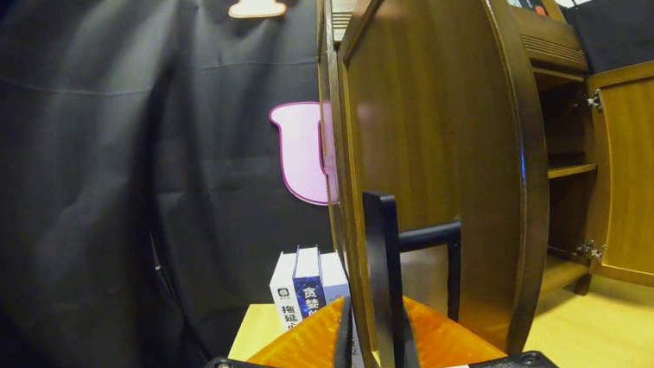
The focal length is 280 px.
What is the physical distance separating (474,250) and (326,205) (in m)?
0.61

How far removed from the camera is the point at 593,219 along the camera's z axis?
1.268 feet

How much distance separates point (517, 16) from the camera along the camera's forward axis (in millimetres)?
320

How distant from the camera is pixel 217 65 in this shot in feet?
2.04

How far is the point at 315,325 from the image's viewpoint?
10.8 centimetres

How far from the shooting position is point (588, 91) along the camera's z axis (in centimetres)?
33.9

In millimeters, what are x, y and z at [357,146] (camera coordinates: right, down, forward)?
(35, -49, 315)

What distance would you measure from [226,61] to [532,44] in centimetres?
69.9

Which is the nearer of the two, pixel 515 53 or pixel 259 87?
pixel 515 53

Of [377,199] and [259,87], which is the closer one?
[377,199]

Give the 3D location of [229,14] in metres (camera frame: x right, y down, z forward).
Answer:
(-0.297, -0.529, 0.605)

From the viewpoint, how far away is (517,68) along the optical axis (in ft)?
0.28

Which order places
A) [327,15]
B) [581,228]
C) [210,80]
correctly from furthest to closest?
[210,80] > [581,228] > [327,15]

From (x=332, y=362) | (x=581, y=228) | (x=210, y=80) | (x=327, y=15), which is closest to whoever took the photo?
(x=332, y=362)

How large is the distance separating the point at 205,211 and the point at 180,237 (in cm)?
10.4

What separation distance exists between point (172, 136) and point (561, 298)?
1031mm

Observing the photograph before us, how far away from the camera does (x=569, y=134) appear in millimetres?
429

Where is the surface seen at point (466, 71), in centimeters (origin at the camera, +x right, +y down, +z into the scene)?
(6.4, -6.0, 10.7)

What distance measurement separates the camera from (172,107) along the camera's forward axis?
0.56m

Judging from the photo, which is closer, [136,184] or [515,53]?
[515,53]

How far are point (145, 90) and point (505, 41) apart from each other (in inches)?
23.30

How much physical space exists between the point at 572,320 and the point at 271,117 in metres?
0.91

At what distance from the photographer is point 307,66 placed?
26.50 inches
